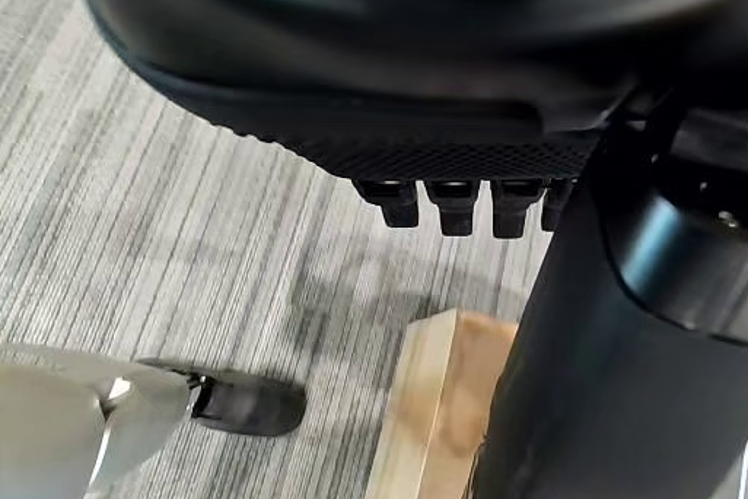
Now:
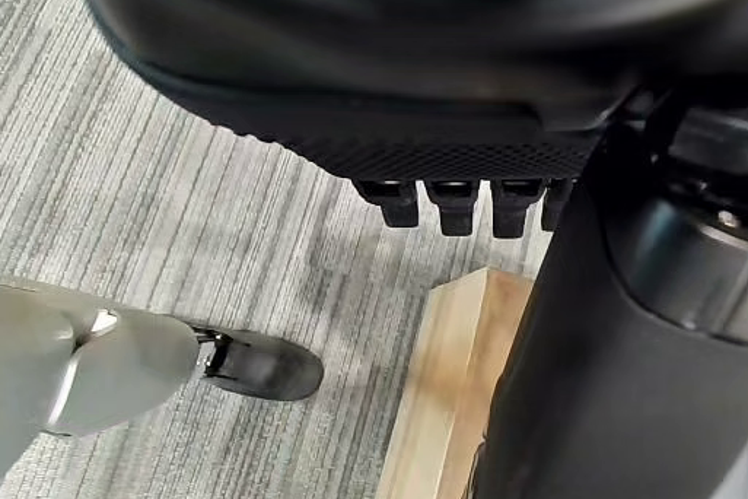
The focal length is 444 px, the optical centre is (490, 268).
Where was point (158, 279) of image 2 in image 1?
[144, 324]
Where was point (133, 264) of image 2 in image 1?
[120, 311]
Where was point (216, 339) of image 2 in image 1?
[201, 381]
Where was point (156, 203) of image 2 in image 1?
[143, 251]
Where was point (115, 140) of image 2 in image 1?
[104, 193]
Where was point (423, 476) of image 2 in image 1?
out of view
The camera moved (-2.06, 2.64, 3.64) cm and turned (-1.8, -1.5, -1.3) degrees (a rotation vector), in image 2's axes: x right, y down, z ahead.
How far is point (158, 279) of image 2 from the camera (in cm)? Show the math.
In image 1: (144, 324)
Lens distortion: small
With the camera's turn undone = (144, 324) rotated by (1.8, 1.5, 1.3) degrees = (162, 301)
Disparity in y = 301 − 279 = 22 px
Pixels from centre = 301 − 268 = 33 px
Depth = (focal length × move down − pixels from centre × move ahead) ÷ disparity = (444 × 2.64 − 33 × 3.64) ÷ 22 = (1172.16 − 120.12) ÷ 22 = 1052.04 ÷ 22 = 47.8 cm
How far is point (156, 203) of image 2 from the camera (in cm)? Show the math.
In image 1: (143, 251)
Lens distortion: small
With the camera's turn undone = (143, 251) rotated by (1.8, 1.5, 1.3) degrees = (161, 230)
Disparity in y = 230 − 203 = 27 px
Pixels from centre = 230 − 268 = -38 px
Depth = (focal length × move down − pixels from centre × move ahead) ÷ disparity = (444 × 2.64 − (-38) × 3.64) ÷ 27 = (1172.16 − (-138.32)) ÷ 27 = 1310.48 ÷ 27 = 48.5 cm
